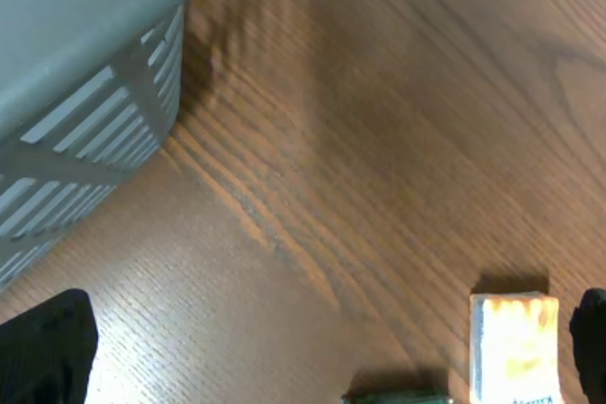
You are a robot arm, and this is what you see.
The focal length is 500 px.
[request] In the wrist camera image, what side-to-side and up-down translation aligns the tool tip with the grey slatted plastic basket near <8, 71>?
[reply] Left by 5.1 cm, up by 4.8 cm.
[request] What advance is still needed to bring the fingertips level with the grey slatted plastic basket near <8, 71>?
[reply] 0.6 cm.
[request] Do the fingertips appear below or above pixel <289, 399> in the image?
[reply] Above.
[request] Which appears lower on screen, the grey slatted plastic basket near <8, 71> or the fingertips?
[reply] The fingertips.
